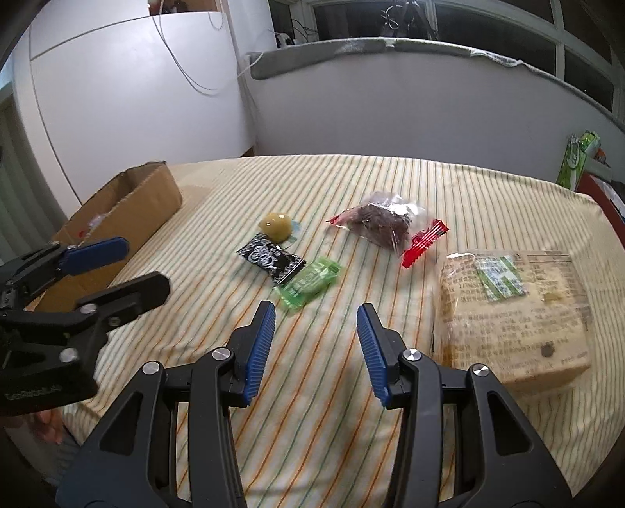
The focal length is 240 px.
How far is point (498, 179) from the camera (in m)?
0.223
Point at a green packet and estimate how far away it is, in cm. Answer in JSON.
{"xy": [310, 283], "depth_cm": 16.5}
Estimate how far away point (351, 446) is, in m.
0.087
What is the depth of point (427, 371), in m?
0.066
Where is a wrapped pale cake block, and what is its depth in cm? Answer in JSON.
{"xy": [511, 308], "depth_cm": 9.1}
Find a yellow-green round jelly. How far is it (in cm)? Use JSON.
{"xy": [275, 225], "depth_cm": 19.7}
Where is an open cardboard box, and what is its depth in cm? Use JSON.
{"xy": [128, 206], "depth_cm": 20.0}
